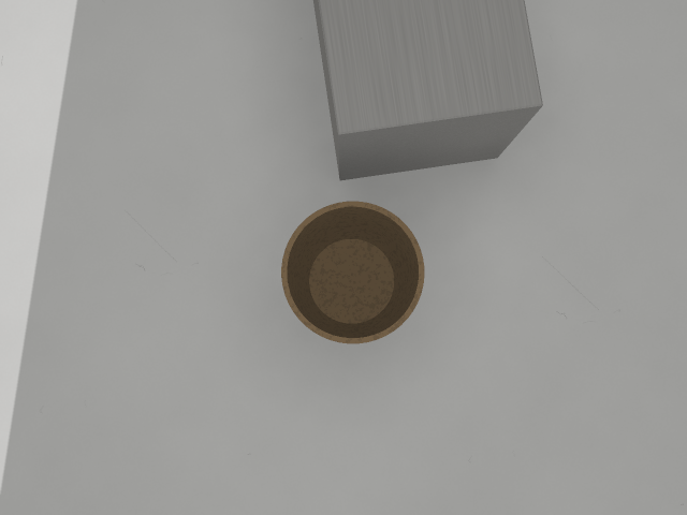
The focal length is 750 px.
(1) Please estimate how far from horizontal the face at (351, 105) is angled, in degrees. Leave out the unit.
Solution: 0
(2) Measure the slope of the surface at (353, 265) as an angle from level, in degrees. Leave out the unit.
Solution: 0
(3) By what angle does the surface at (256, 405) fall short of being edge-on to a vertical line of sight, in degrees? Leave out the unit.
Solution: 90
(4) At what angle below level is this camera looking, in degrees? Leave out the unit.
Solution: 84
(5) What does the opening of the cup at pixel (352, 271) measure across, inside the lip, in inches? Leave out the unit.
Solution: 1.6
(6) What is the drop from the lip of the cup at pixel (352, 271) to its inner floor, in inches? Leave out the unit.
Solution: 1.6
